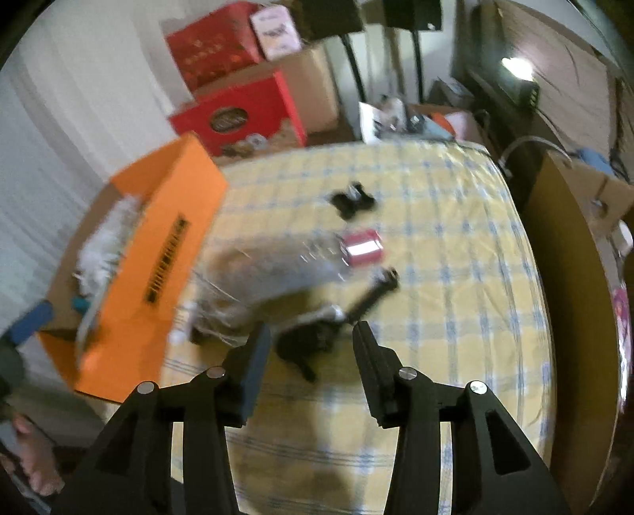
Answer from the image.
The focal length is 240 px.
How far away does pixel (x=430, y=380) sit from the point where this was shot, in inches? 2.9 inches
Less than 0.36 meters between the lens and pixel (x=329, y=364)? yes
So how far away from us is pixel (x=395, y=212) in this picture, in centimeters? 22.2 centimeters
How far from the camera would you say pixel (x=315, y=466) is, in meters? 0.126 meters
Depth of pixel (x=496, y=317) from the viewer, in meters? 0.146 meters
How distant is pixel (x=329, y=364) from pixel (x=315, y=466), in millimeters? 80 millimeters
